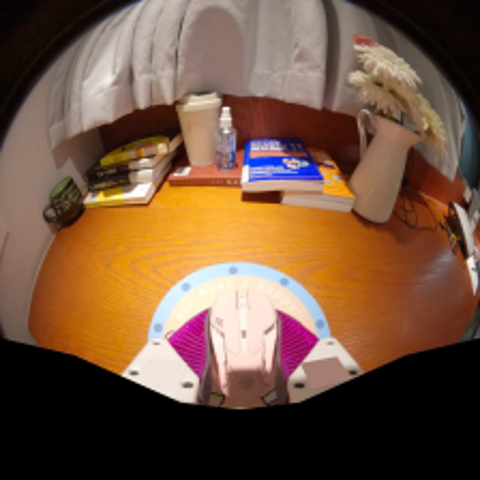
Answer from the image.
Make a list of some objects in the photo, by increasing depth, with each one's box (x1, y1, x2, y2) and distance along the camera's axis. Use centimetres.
1. round blue mat: [148, 261, 330, 341], 22.0 cm
2. white pitcher vase: [349, 109, 420, 223], 27.2 cm
3. white cup with lid: [176, 92, 221, 167], 28.4 cm
4. clear spray bottle: [216, 107, 236, 171], 30.8 cm
5. orange book: [281, 148, 356, 212], 31.2 cm
6. yellow and black book: [99, 129, 182, 167], 32.1 cm
7. blue book: [242, 137, 324, 193], 33.9 cm
8. red book: [167, 152, 242, 189], 37.0 cm

